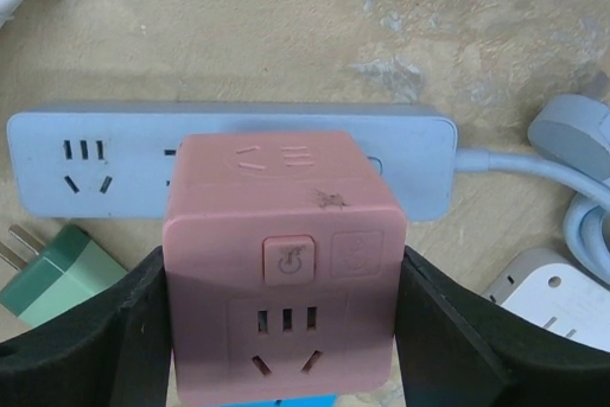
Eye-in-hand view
**To slide the white power strip at column 542, row 290 to the nearest side edge of the photo, which way should it move, left or right?**
Right.

**Suppose the plug at column 70, row 269 and the white power strip at column 542, row 290 trade spots. Would the plug at column 70, row 269 then be the one farther left in the image?**
No.

**To touch the pink socket cube at column 284, row 218, would the camera have to travel farther than the plug at column 70, row 269 is from it?**
No.

**When painting this scene from back to front, would the white power strip at column 542, row 290 be painted before the pink socket cube at column 284, row 218?**
Yes.

**A scan reads the image's pixels row by row starting from the top. Which does it reach first, the white power strip at column 542, row 290 or the pink socket cube at column 284, row 218?**
The pink socket cube.

